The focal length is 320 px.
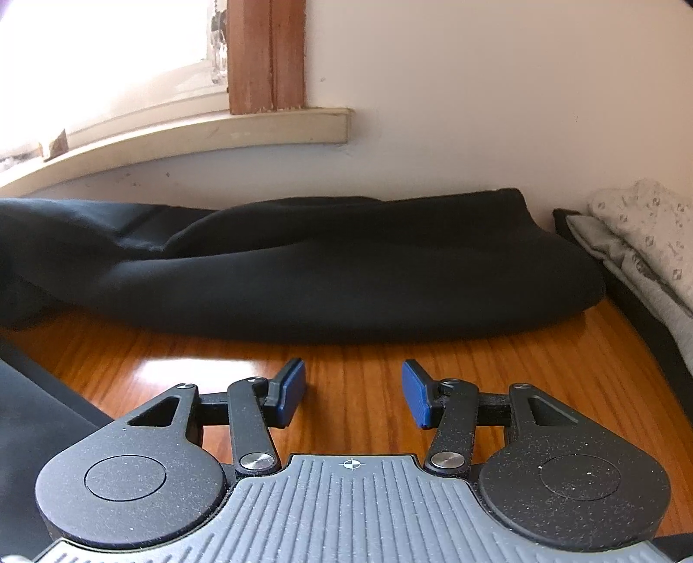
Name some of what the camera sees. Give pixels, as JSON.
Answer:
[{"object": "long black folded cloth", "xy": [346, 269]}]

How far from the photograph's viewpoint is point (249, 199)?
36.9 centimetres

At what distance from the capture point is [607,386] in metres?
0.157

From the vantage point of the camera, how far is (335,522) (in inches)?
1.59

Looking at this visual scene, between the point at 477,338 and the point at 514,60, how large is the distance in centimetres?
31.2

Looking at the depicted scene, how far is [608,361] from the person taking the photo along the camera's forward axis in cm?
17.5

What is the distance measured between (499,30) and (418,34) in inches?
3.79

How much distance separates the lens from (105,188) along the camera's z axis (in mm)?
346

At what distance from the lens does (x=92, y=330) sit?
0.187 meters

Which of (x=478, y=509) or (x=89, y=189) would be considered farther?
(x=89, y=189)

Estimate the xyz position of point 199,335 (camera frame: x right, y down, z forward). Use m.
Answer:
(-0.093, 0.030, 0.187)

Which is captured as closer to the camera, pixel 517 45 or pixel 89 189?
pixel 517 45

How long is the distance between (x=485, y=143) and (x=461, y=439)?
0.354 meters

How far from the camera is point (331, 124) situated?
0.286 meters

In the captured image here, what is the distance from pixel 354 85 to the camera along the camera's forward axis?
0.955 feet

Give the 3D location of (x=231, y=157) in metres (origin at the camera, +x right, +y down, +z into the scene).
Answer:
(-0.135, -0.150, 0.336)

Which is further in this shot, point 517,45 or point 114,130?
point 114,130

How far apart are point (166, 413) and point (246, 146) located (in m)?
0.328
